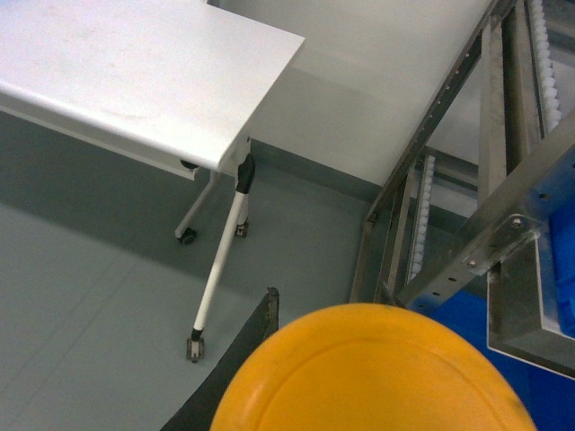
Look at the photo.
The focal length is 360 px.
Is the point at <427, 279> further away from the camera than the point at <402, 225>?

No.

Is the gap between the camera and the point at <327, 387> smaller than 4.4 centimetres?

No.

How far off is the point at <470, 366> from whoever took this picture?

7.4 centimetres.

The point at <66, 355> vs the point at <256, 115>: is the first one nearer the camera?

No.

